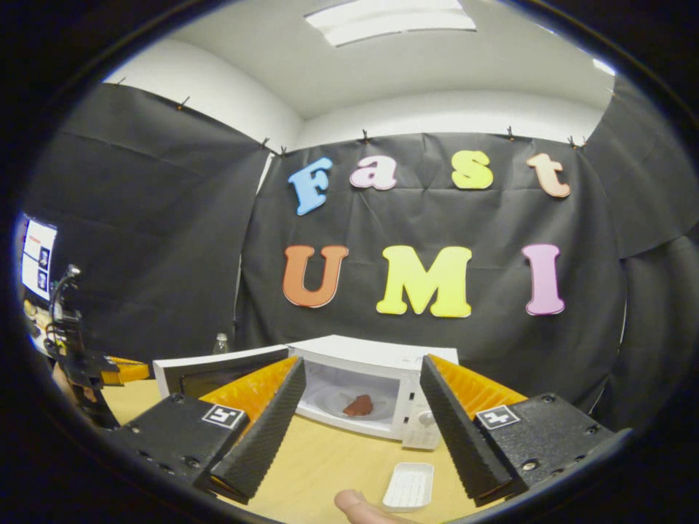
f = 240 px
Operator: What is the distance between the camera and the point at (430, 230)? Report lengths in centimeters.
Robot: 89.7 cm
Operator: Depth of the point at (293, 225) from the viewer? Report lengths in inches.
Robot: 43.5 in
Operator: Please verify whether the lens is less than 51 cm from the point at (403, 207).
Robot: No
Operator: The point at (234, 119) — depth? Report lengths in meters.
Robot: 1.400 m
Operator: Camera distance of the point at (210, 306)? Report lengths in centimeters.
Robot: 99.0 cm
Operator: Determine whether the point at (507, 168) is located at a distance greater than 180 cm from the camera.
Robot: No
